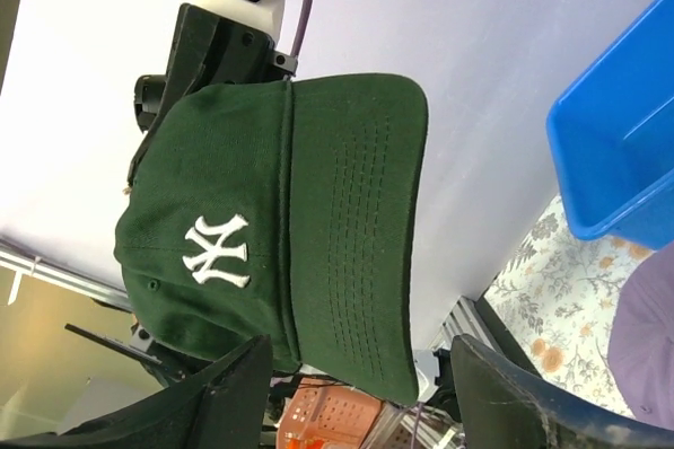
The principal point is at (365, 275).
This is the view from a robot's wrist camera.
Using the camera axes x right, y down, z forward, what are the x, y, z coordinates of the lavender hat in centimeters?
(17.9, 3.9, 26.0)

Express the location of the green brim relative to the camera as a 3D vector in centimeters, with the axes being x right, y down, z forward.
(-0.2, -6.2, 18.0)

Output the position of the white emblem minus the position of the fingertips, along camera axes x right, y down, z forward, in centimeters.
(-7.9, -4.0, 6.4)

